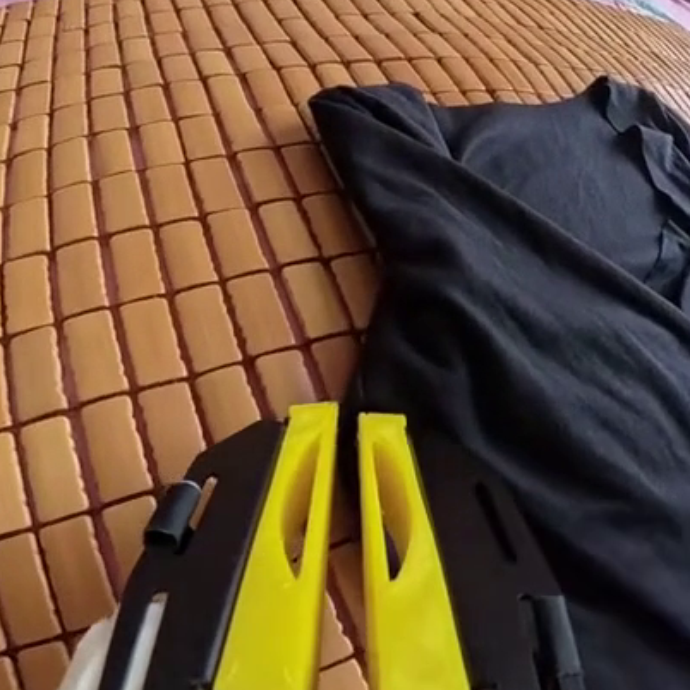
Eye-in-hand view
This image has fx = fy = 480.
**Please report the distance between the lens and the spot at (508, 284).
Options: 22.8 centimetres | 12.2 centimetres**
22.8 centimetres

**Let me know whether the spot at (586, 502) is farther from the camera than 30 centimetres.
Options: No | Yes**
No

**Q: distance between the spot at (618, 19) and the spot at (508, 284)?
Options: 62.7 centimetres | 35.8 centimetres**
62.7 centimetres

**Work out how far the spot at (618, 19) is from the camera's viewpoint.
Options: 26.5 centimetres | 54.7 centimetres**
54.7 centimetres

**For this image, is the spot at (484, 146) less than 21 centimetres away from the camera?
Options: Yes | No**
No

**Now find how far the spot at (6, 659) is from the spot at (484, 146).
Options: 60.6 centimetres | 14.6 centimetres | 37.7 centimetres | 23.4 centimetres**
37.7 centimetres

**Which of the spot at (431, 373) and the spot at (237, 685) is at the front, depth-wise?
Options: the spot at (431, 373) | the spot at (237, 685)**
the spot at (237, 685)

